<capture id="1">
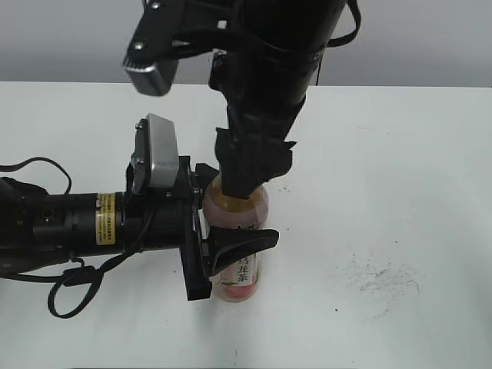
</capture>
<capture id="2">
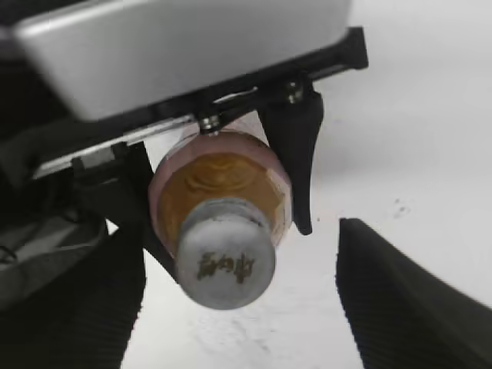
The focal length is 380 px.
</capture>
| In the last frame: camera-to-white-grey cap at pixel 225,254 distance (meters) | 0.104 |
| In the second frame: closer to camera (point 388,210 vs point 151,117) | point 151,117 |
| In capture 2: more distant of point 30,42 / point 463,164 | point 463,164 |
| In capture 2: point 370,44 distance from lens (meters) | 0.308 |
